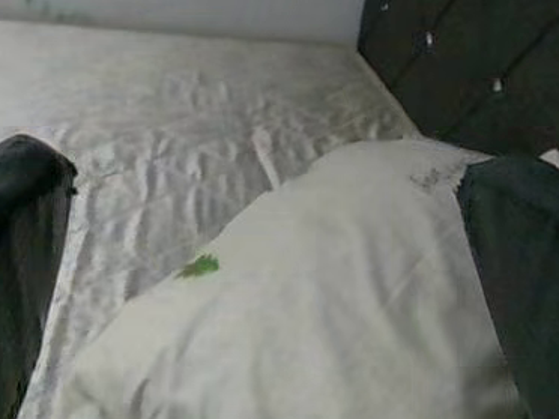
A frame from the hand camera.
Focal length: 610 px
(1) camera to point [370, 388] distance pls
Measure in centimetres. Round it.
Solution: 45 centimetres.
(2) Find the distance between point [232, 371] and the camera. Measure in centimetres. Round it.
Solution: 47 centimetres.
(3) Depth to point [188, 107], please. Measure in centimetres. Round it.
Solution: 117 centimetres.
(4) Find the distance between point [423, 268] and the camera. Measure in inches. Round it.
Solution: 22 inches.
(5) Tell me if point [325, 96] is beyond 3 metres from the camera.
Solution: No.
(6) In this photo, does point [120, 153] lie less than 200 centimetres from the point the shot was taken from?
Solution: Yes.
